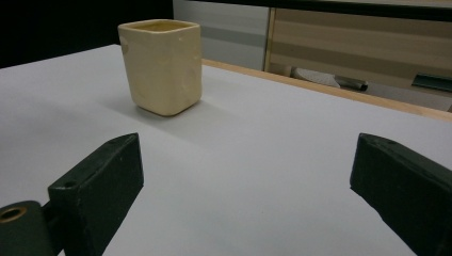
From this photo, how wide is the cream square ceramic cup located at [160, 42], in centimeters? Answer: About 9.5 cm
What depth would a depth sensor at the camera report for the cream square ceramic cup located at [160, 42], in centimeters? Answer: About 25.3 cm
